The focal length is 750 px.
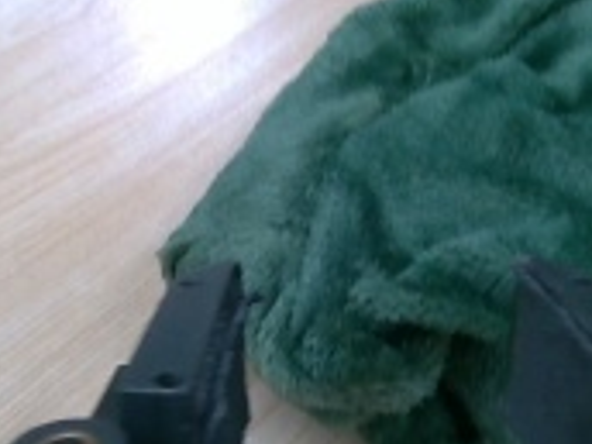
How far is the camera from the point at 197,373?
0.249 ft

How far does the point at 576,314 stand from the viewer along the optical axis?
84 mm

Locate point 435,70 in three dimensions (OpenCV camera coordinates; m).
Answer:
(0.033, -0.036, 0.180)

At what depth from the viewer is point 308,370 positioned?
0.397ft

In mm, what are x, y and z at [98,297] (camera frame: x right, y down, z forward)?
(-56, 21, 210)

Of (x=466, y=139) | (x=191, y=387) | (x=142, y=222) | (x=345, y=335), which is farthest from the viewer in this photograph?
(x=142, y=222)

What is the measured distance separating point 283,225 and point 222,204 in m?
0.03

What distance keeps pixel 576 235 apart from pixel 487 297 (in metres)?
0.02

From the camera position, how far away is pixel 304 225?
147 mm

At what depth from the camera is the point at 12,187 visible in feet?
0.78

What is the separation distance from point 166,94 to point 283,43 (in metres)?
0.05

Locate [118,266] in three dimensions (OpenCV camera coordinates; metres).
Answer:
(-0.051, 0.013, 0.215)

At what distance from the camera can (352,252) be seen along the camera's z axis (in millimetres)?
133

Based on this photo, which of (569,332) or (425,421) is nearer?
(569,332)

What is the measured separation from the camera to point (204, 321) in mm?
85

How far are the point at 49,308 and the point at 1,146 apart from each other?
0.07 m

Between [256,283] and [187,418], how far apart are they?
0.07 m

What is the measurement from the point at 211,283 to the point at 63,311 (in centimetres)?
12.5

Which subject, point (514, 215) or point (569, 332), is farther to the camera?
point (514, 215)

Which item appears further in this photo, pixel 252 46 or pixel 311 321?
pixel 252 46

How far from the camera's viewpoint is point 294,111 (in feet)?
0.58

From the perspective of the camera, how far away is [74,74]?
26.8 centimetres

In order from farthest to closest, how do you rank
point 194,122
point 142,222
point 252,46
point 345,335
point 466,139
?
point 252,46 > point 194,122 > point 142,222 > point 466,139 > point 345,335
